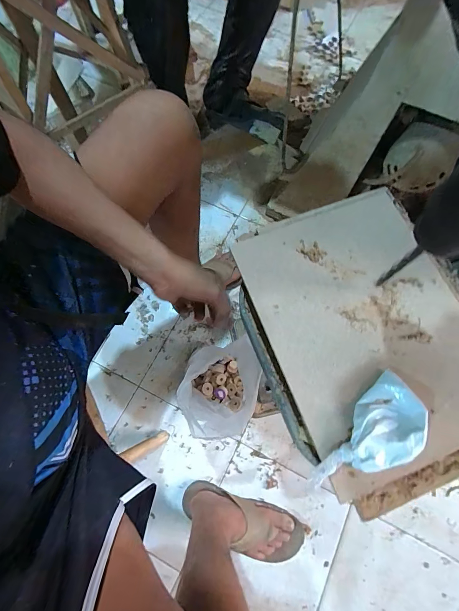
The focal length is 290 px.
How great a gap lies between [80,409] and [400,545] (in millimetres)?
769

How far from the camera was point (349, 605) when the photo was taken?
0.634m

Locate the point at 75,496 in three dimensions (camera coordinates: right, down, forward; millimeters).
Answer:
(-174, 216, 333)

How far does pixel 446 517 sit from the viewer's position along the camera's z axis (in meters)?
0.681

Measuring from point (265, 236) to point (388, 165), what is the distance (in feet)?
1.817

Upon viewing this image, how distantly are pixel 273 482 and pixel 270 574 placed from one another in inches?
7.03

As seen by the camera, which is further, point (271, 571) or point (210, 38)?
point (210, 38)

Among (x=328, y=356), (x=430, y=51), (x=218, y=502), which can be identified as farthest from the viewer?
(x=218, y=502)

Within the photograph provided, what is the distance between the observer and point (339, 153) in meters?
0.665

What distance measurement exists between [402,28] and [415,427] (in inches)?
25.52

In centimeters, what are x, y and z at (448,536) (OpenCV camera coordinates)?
(49.8, 52.7, 67.0)

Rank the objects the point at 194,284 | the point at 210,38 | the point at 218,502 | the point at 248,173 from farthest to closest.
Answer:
the point at 210,38 → the point at 248,173 → the point at 218,502 → the point at 194,284

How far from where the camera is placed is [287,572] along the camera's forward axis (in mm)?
657

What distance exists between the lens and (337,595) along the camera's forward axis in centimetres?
63.7

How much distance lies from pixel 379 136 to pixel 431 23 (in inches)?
6.79

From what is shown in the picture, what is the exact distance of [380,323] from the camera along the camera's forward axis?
0.313m

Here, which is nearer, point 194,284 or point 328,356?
point 328,356

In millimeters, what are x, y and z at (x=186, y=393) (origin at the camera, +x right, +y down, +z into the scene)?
(-77, 158, 527)

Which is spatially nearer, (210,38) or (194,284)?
(194,284)

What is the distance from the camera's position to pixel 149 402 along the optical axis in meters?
0.767

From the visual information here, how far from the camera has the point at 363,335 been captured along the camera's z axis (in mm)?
308

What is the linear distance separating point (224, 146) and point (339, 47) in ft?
2.171

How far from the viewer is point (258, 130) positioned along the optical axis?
820 mm
